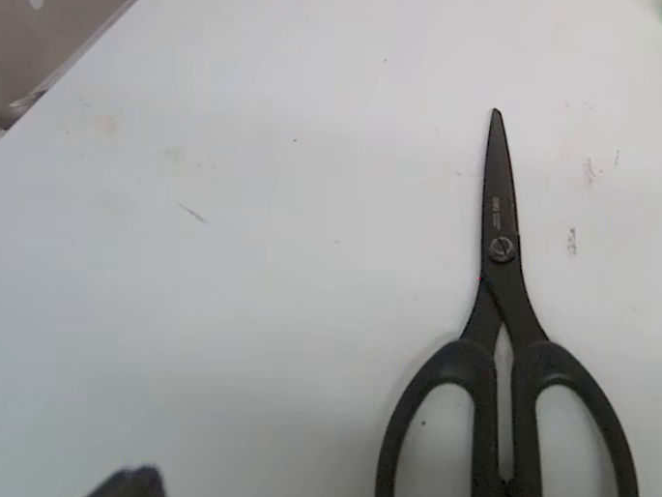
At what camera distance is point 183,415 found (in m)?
0.22

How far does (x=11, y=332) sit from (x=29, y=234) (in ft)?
0.13

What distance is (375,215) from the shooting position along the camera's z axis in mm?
254

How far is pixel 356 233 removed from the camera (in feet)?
0.82

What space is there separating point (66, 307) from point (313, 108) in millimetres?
116

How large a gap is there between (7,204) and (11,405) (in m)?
0.08

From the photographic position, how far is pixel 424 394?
0.21 m

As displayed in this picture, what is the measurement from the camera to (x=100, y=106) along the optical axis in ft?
1.01

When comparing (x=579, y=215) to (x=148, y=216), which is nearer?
(x=579, y=215)

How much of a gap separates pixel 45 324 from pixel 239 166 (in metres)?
0.08

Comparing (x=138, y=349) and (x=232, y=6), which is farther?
(x=232, y=6)

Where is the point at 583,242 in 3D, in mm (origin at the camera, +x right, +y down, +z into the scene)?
(94, -2, 233)

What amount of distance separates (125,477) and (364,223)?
0.521ft

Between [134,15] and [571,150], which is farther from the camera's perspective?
[134,15]

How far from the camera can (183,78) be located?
31.5 centimetres

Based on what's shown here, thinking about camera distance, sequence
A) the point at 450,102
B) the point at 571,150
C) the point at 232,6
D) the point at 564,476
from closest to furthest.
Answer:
the point at 564,476 → the point at 571,150 → the point at 450,102 → the point at 232,6

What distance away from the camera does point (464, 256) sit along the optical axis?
0.779ft

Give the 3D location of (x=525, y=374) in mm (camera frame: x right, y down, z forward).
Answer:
(60, 36, 201)

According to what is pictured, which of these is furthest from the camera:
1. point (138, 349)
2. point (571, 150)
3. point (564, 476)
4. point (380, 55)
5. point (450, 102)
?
point (380, 55)

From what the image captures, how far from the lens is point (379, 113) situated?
0.28 metres

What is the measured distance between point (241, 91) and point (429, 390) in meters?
0.16

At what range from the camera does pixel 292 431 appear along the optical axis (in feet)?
0.70

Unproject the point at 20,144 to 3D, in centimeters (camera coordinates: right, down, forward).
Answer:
(-12.4, -4.4, 30.2)
